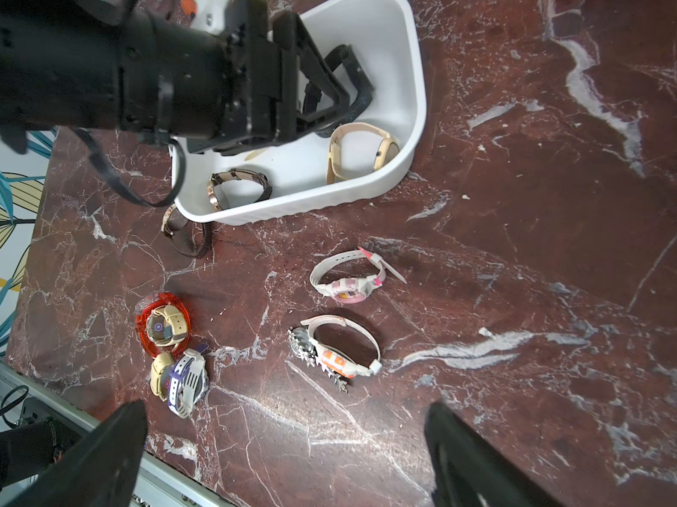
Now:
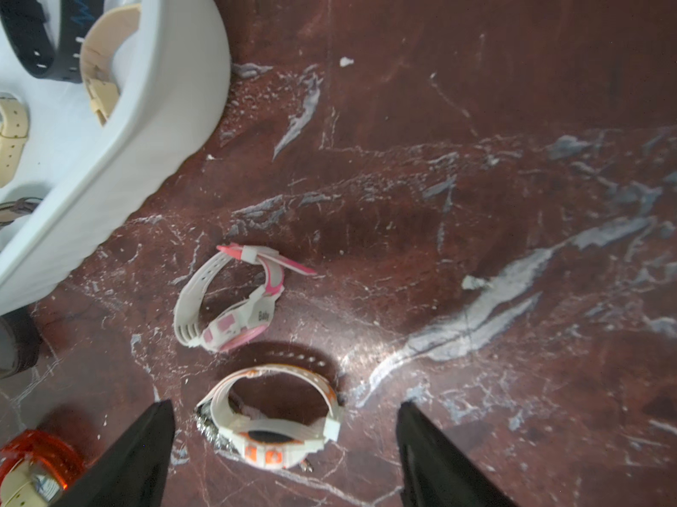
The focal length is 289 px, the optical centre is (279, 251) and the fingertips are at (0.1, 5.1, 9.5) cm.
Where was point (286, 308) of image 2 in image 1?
[374, 298]
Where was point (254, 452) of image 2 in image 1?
[330, 354]
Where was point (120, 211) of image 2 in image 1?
[313, 206]
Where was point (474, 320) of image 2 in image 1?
[477, 352]
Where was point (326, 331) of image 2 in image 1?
[391, 321]
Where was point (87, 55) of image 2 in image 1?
[337, 131]
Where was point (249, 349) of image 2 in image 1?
[339, 311]
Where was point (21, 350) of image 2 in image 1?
[204, 246]
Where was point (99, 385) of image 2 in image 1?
[232, 289]
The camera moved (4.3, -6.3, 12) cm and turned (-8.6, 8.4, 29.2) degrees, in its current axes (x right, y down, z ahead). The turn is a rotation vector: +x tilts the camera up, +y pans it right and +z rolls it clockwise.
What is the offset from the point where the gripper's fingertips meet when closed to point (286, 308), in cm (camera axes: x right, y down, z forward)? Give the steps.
In image 1: (374, 298)
Lens distortion: small
Without the rotation = (374, 298) rotated by (8.6, -8.4, -29.2) degrees = (330, 215)
Parallax in y = 215 - 308 = -93 px
Pixels from centre = 215 - 251 = -36 px
Depth = (focal length * move down - pixels from centre * move ahead) / parallax = (289 * (-6.3) - (-36) * 12) / (-93) = (-1820.7 - (-432)) / (-93) = -1388.7 / (-93) = 14.9 cm
Right of the camera: about 0.4 cm
Down from the camera: about 2.7 cm
From the fingertips = (right, down, depth) - fingertips = (0.4, 2.7, 14.9) - (0.1, 5.1, 9.5) = (0.3, -2.4, 5.4) cm
If I closed now, would that point be between the fingertips? no
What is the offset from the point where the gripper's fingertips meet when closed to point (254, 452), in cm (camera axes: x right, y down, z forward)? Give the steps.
In image 1: (330, 354)
Lens distortion: small
Without the rotation = (330, 354) rotated by (8.6, -8.4, -29.2) degrees = (318, 282)
Parallax in y = 282 - 452 = -170 px
Pixels from centre = 282 - 251 = 31 px
Depth = (focal length * move down - pixels from centre * move ahead) / parallax = (289 * (-6.3) - 31 * 12) / (-170) = (-1820.7 - 372) / (-170) = -2192.7 / (-170) = 12.9 cm
Right of the camera: about -1.1 cm
Down from the camera: about 8.4 cm
From the fingertips = (right, down, depth) - fingertips = (-1.1, 8.4, 12.9) - (0.1, 5.1, 9.5) = (-1.2, 3.3, 3.4) cm
If I closed now, would that point be between the fingertips? no
